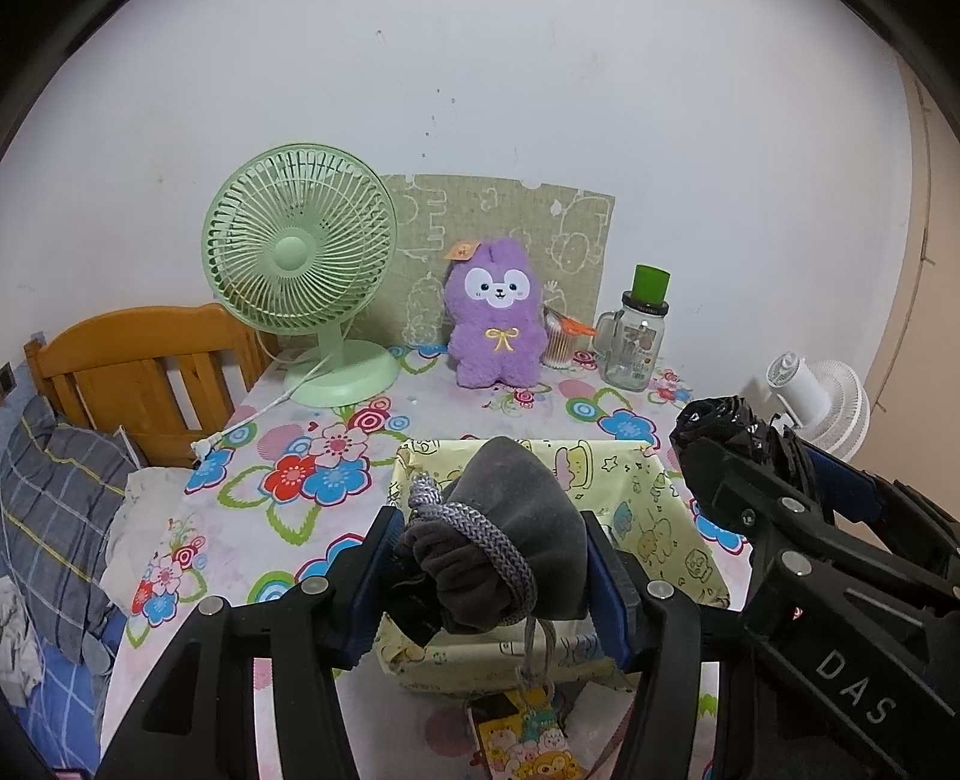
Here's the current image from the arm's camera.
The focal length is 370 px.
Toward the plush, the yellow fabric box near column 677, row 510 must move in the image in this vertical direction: up.
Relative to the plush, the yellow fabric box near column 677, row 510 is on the right in the image.
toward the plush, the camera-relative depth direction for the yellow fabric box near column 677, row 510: farther
